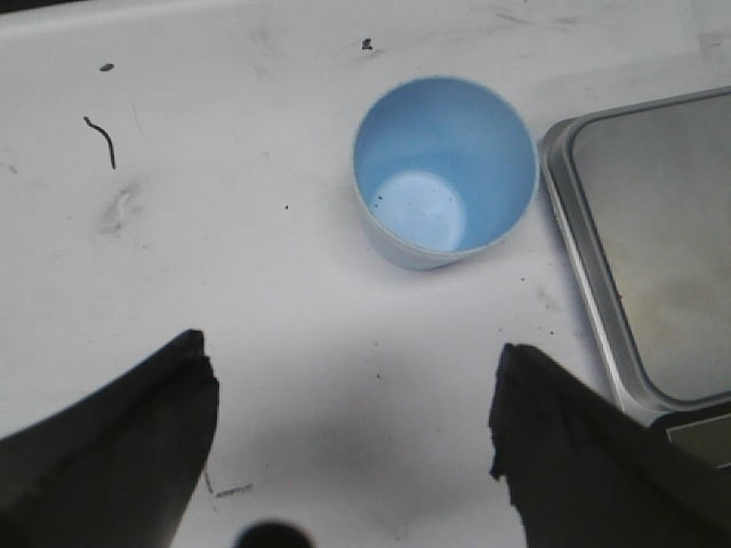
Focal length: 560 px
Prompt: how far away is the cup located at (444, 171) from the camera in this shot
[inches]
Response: I'd estimate 11.7 in.

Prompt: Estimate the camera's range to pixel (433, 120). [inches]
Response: About 10.2 in from the camera.

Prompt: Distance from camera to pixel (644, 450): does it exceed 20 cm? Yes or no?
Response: No

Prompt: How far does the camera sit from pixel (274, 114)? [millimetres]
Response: The camera is 312 mm from pixel (274, 114).

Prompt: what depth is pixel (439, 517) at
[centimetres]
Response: Maybe 26.5 cm.

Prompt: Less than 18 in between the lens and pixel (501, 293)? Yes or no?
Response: Yes

